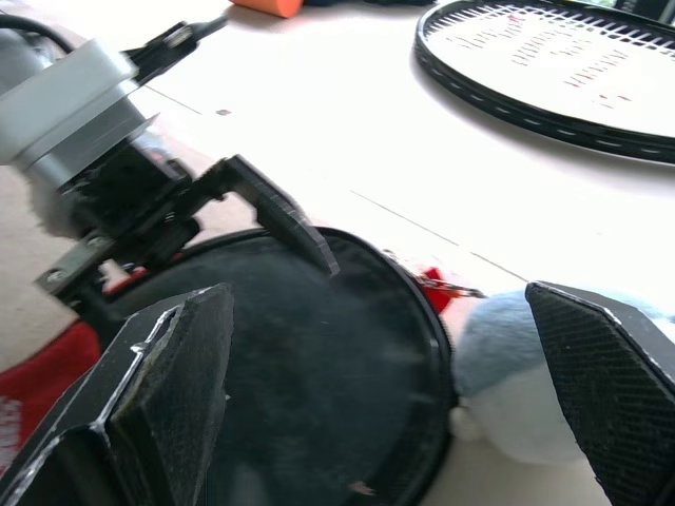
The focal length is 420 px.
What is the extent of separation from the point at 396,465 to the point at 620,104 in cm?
31.9

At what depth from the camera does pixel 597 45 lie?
379 mm

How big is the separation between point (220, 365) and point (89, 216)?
98 mm

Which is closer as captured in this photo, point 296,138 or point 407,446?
point 407,446

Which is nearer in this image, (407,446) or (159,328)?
(159,328)

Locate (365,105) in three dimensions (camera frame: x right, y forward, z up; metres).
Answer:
(0.027, 0.332, 0.117)

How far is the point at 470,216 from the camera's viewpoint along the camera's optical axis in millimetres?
245

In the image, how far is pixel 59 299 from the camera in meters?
0.16

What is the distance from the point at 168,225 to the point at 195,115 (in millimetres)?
187

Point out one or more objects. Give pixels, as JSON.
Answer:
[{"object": "ball", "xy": [516, 369]}]

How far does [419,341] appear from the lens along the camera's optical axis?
18.1 centimetres

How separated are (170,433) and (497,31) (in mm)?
462

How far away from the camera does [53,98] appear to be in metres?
0.12

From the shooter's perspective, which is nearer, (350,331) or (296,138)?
(350,331)

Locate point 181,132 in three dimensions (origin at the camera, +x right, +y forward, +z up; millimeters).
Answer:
(-115, 318, 92)

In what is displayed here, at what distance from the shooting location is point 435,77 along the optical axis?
0.36 metres

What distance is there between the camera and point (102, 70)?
12.5cm

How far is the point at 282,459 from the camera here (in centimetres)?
15.9
